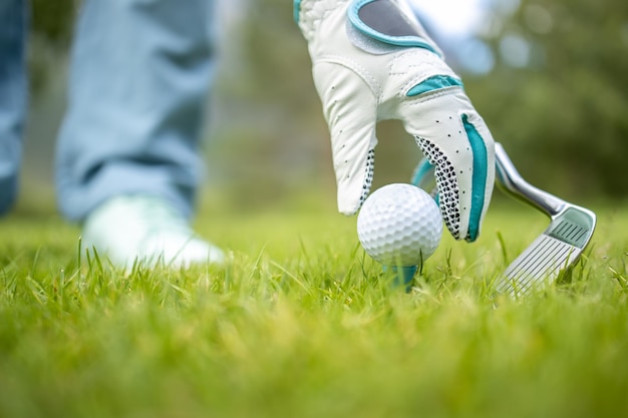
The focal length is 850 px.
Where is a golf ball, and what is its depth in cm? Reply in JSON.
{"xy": [399, 225], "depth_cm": 41.4}
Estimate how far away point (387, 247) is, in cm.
41.8
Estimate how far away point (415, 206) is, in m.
0.421
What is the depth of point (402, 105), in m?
0.430
